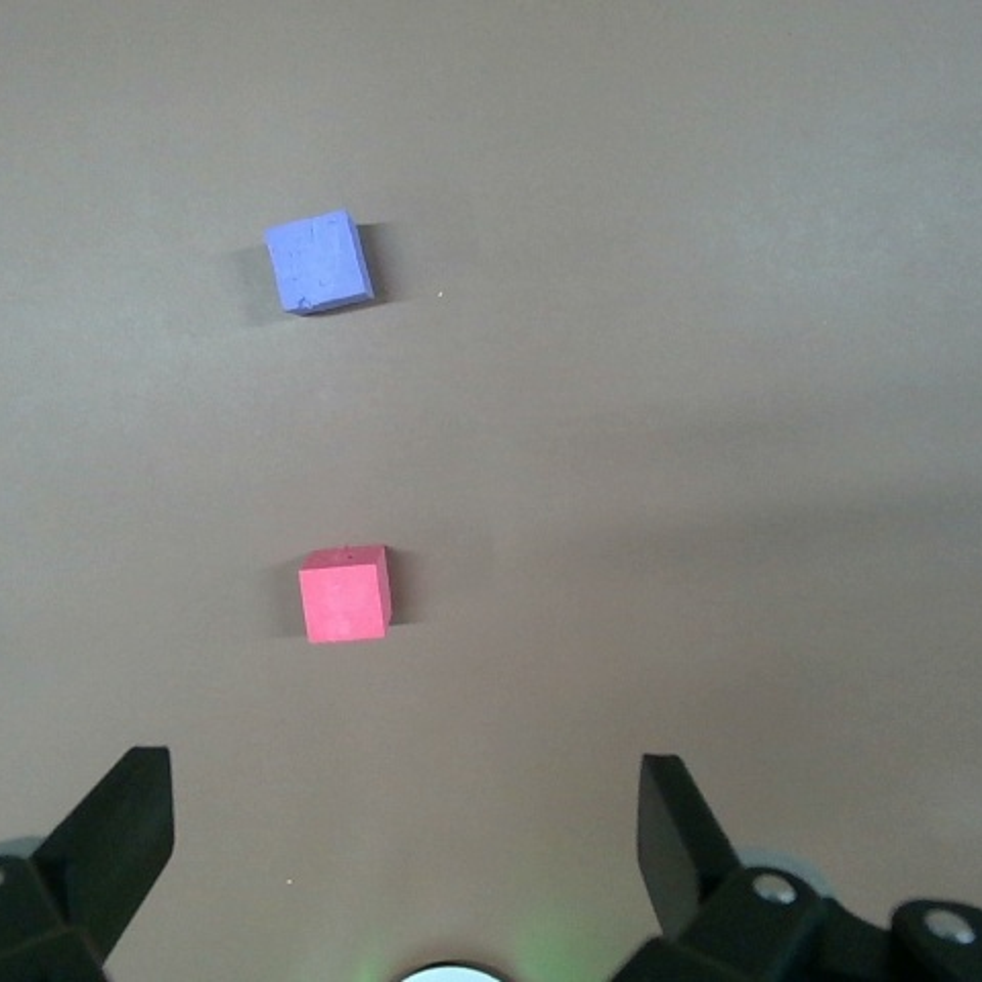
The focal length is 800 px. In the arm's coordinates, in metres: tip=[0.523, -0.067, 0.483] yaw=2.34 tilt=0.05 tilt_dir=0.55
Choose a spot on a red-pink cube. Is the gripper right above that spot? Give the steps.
Red-pink cube: pixel (342, 582)
Spot straight below the gripper: (450, 494)
Offset right in the image ≈ -0.083 m
Offset up in the image ≈ -0.058 m
Image right, in the arm's axes = (cos(yaw), sin(yaw)) = (cos(2.34), sin(2.34)) = (-0.696, 0.718)
Image up, in the arm's axes = (-sin(yaw), cos(yaw)) = (-0.718, -0.696)
Move = offset right × image right + offset up × image up = -0.083 × (-0.696, 0.718) + (-0.058) × (-0.718, -0.696) = (0.099, -0.019) m
New position = tip + move = (0.523, -0.067) + (0.099, -0.019) = (0.622, -0.086) m
Distance to move = √(0.099² + (-0.019)²) = 0.101 m
Lined up (within 0.02 m)? 0.101 ≥ 0.02, so no
